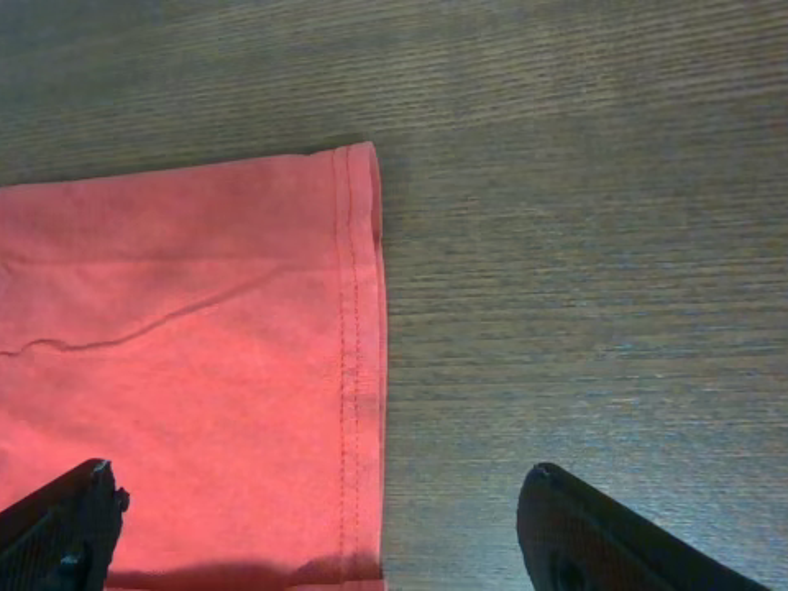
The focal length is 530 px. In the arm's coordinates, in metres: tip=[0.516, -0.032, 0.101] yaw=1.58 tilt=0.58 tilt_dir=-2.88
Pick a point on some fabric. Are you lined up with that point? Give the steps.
Fabric: at (123, 319)
Spot straight below the gripper: (366, 425)
Gap right in the picture ≈ -0.101 m
Gap up in the picture ≈ 0.041 m
Picture right, in the arm's axes = (cos(yaw), sin(yaw)) = (cos(1.58), sin(1.58)) = (-0.009, 1.000)
Picture up, in the arm's axes = (-sin(yaw), cos(yaw)) = (-1.000, -0.009)
Move = gap right × picture right + gap up × picture up = -0.101 × (-0.009, 1.000) + 0.041 × (-1.000, -0.009) = (-0.040, -0.101) m
Target = tip + move = (0.516, -0.032) + (-0.040, -0.101) = (0.476, -0.133) m
Length of the move = √((-0.040)² + (-0.101)²) = 0.109 m
Lined up (within 0.02 m)? 0.109 ≥ 0.02, so no
